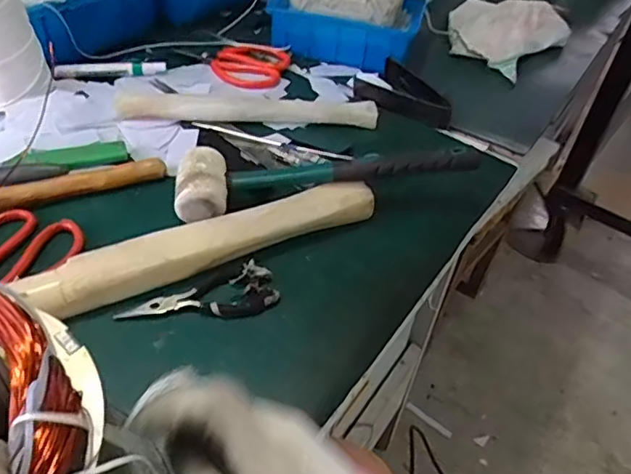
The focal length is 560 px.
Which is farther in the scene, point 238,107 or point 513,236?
point 513,236

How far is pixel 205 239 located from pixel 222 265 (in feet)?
0.088

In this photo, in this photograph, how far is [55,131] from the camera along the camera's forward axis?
1.922ft

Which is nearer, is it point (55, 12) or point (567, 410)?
point (55, 12)

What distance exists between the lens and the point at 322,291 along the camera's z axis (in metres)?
0.497

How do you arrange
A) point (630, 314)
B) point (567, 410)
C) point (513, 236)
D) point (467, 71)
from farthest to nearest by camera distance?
point (513, 236) → point (630, 314) → point (567, 410) → point (467, 71)

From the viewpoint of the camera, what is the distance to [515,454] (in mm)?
1230

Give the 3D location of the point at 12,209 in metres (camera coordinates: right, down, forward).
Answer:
(-0.278, -0.026, 0.506)

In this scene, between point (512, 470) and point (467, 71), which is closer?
point (467, 71)

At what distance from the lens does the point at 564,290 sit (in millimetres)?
1540

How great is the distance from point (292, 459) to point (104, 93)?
52.6 centimetres

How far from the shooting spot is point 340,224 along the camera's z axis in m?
0.535

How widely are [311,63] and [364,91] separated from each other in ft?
0.325

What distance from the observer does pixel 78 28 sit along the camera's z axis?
667 mm

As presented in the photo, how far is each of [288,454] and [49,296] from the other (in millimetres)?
259

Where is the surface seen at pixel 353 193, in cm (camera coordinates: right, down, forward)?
(3.6, -4.1, 53.1)

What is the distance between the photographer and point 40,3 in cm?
62.2

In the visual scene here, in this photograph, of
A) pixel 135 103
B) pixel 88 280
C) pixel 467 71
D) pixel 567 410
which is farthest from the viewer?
pixel 567 410

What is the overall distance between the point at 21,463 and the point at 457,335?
4.222 ft

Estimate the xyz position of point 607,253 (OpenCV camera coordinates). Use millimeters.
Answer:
(792, 44, 1564)

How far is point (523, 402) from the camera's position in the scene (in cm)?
130.0

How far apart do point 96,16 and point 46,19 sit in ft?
0.200

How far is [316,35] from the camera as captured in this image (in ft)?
2.354
